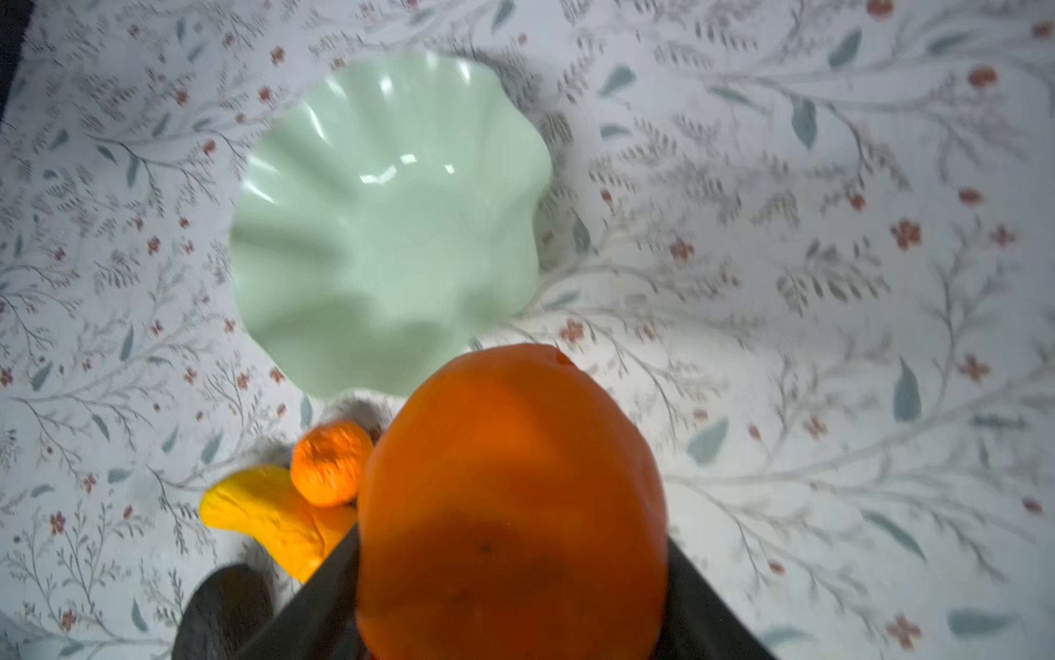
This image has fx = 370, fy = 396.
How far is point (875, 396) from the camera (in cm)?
21.6
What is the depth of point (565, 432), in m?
0.07
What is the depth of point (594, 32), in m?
0.29
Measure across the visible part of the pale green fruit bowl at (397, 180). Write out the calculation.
True size: about 22.2 cm
Opposite edges: (246, 328), (523, 116)
Size in the image = sqrt((523 - 246)^2 + (328 - 116)^2) = 349 px
